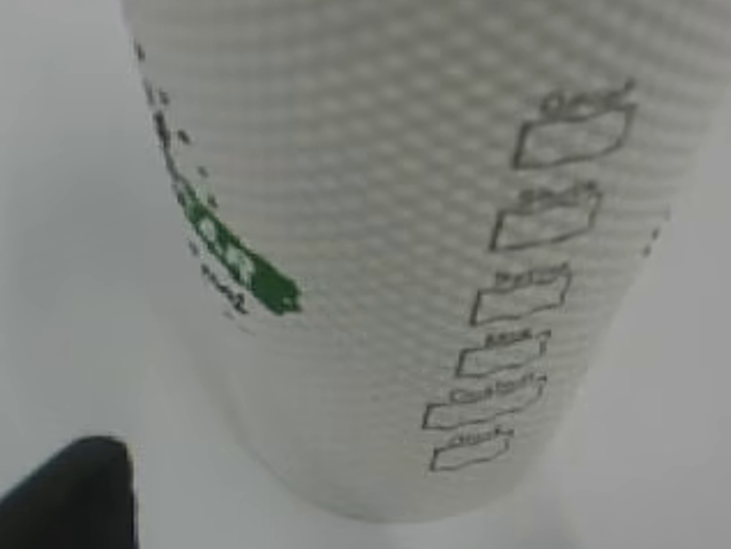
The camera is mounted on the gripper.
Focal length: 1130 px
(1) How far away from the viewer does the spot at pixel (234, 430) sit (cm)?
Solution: Approximately 18.9 cm.
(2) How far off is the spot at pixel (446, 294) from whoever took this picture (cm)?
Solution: Approximately 12.6 cm.
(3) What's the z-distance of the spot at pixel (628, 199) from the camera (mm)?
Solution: Approximately 123 mm.
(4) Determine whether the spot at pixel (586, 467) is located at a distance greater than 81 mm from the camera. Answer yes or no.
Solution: Yes.
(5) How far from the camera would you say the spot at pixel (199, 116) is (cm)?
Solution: Approximately 11.8 cm.
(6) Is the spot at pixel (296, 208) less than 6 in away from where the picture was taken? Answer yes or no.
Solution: Yes.
